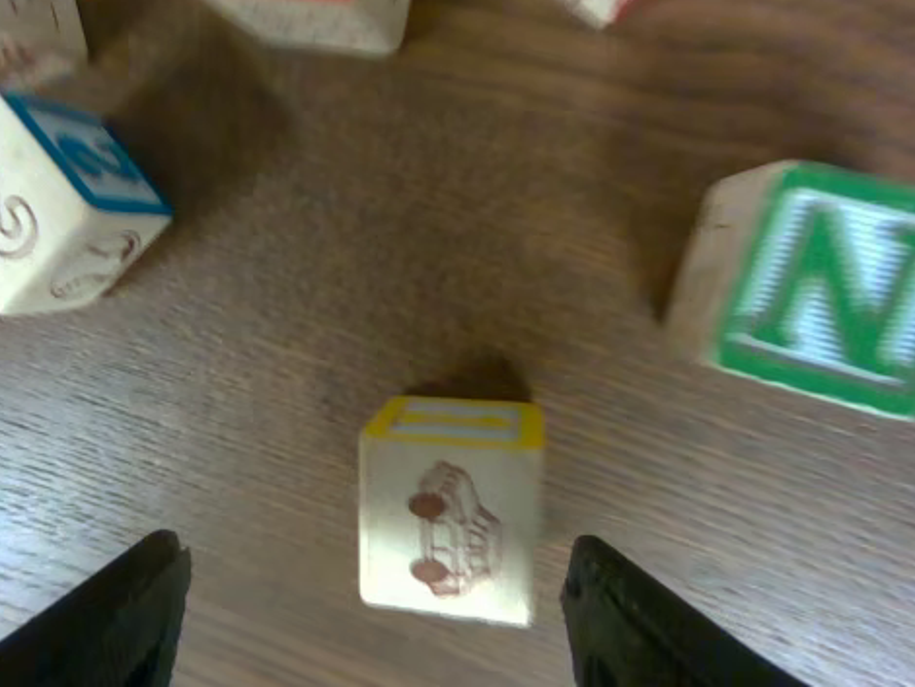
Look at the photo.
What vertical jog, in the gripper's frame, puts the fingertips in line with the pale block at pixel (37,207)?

up 45 mm

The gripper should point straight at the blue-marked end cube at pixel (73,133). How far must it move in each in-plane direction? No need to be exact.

left 59 mm, up 56 mm

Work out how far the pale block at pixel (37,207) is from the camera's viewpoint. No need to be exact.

115 mm

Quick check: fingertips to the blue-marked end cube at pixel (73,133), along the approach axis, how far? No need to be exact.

57 mm

